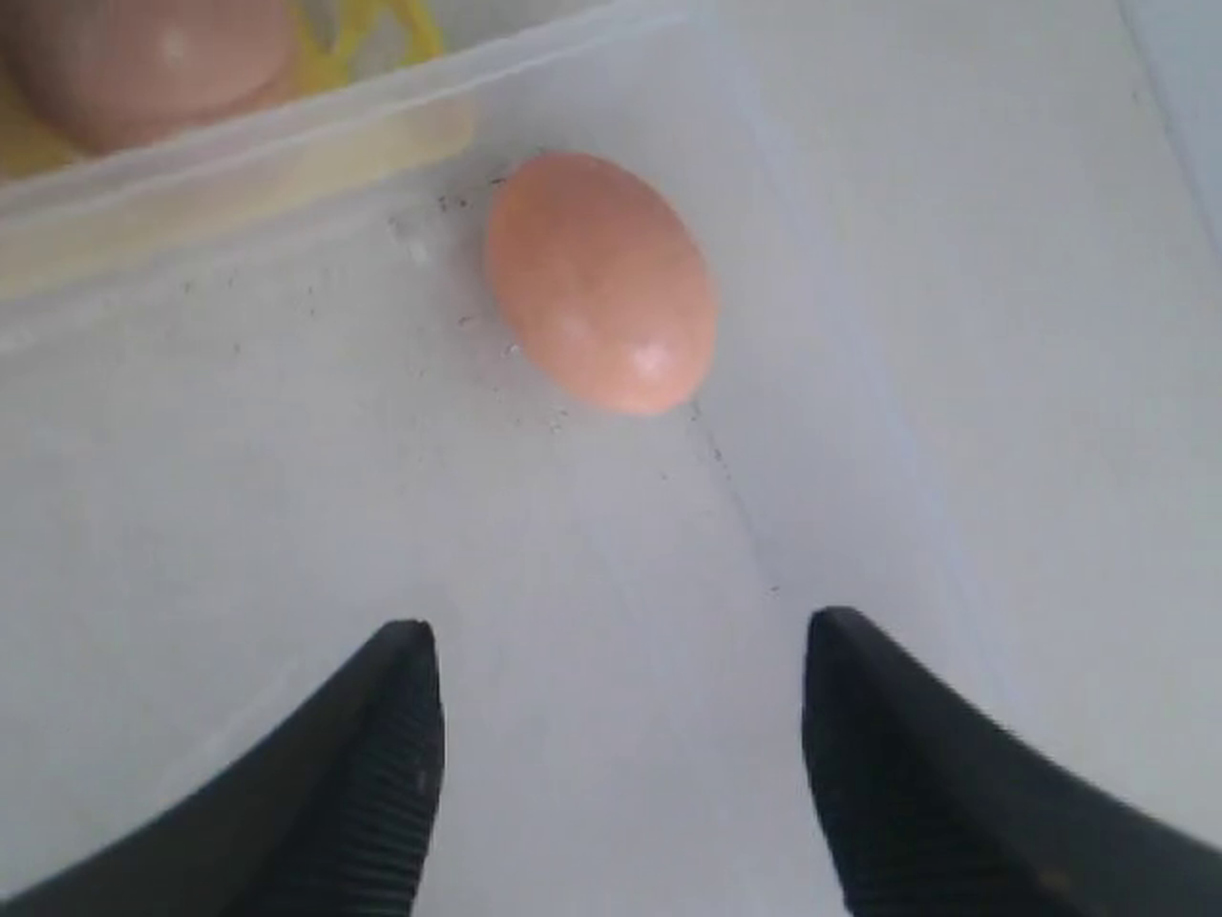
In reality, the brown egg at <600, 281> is 0.039 m wide.
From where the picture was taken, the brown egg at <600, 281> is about 0.174 m away.
